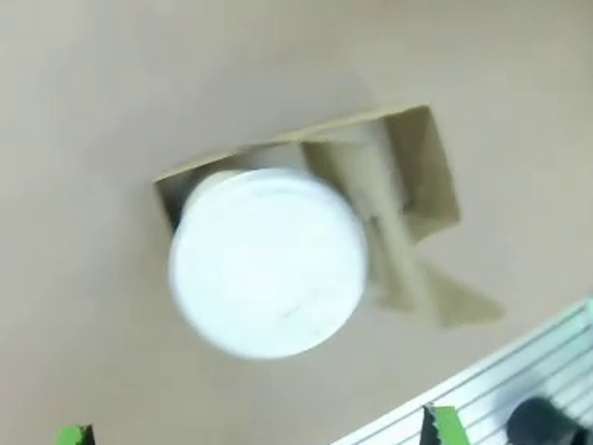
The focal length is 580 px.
* **the surface at (545, 222) vs the surface at (94, 77) depth delta (mm):** 97
* **the carrier @ (412, 185) distance from lens (mm):** 434
* **sensor-to-surface at (111, 281) distance (mm):** 419
* **the carrier @ (412, 185) → the surface at (94, 77) length (mm):** 248
